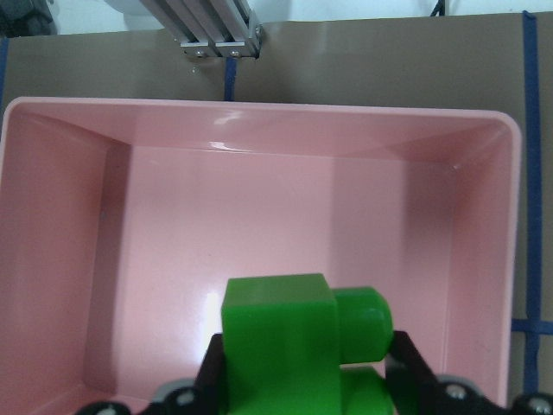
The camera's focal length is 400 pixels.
To bring the tool in line with the box seen at 136,203, nudge it left.
In the pointing direction, the distance still to close between the jaws and the box seen at 136,203 is 8.0 in.
In end-effector coordinates, the vertical delta from the gripper's pointing axis to the box seen at 136,203 is 1.5 in up.
